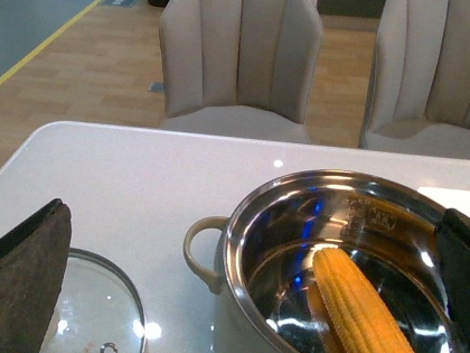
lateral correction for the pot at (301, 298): right
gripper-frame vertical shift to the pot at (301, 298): down 310 mm
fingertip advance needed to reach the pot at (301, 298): 228 mm
